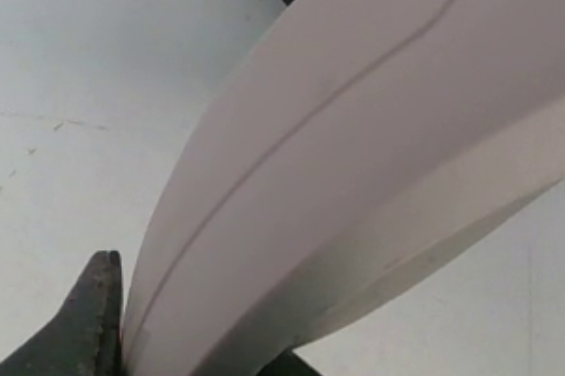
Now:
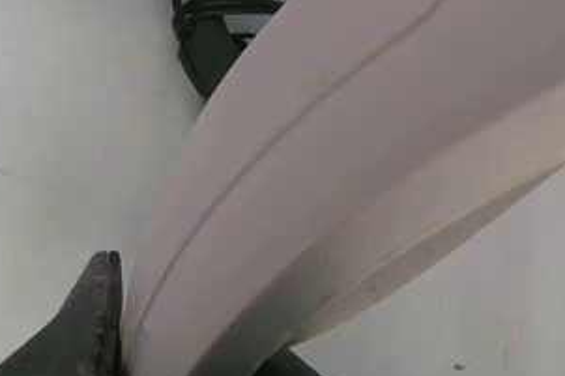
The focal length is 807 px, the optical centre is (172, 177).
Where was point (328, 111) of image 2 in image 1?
moved
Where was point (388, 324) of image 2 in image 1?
[530, 267]
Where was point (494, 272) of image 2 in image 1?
out of view
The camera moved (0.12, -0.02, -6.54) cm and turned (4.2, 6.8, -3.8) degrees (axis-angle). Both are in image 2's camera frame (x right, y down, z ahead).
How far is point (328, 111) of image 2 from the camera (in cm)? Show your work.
Match in image 1: it moved, so can't triangulate
Depth ≈ 7.7 cm
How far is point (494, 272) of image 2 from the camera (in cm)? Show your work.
Match in image 1: out of view, so can't triangulate
Depth ≈ 63.0 cm
